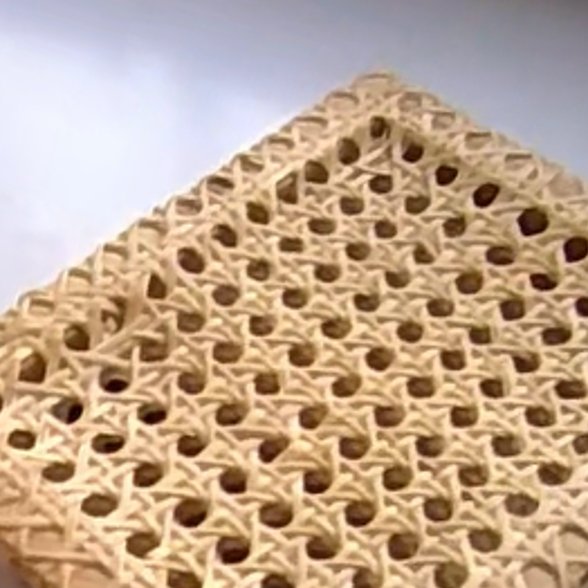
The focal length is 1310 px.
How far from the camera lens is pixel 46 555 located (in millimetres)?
485

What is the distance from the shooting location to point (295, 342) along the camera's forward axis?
0.574 m

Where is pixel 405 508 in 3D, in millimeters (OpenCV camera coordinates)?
(44, 85, 515)

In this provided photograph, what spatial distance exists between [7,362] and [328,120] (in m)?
0.211

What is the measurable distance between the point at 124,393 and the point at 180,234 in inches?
3.42

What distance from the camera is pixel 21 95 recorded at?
1108 millimetres

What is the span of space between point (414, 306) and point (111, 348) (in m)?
0.137

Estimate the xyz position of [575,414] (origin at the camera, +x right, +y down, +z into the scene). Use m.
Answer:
(0.117, 0.050, 0.544)

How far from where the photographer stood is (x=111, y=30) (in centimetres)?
105.3

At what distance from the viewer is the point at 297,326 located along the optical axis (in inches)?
22.87

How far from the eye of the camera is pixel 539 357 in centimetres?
56.8

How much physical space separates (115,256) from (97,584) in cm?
16.4

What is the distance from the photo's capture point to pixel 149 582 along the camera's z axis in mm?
482

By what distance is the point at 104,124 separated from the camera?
1.079m

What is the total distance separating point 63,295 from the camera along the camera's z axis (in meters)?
0.574

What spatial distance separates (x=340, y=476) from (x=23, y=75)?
0.670m

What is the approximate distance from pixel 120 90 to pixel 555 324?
584mm

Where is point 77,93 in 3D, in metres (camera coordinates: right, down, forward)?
(-0.179, -0.165, 1.079)
